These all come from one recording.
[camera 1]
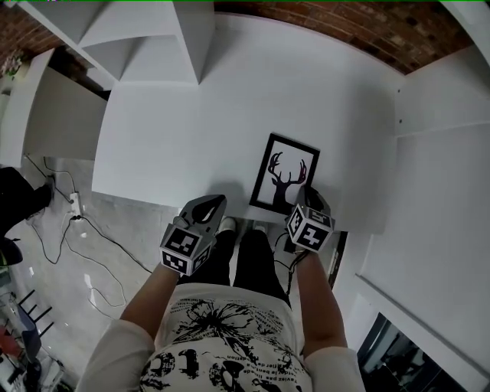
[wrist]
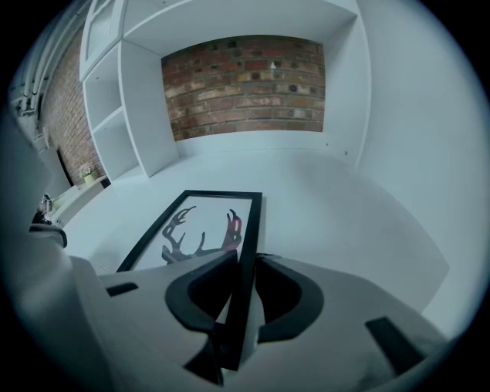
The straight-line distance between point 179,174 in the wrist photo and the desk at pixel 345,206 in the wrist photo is 41.7 cm.
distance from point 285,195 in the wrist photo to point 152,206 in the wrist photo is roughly 26.8 cm
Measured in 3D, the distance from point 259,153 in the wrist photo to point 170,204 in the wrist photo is 34.9 cm.
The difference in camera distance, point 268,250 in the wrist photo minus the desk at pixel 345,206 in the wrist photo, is -4.2 cm.
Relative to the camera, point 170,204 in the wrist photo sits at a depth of 20.1 cm.
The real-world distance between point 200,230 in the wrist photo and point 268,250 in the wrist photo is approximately 9.4 cm.
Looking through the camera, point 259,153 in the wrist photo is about 42.7 cm away.
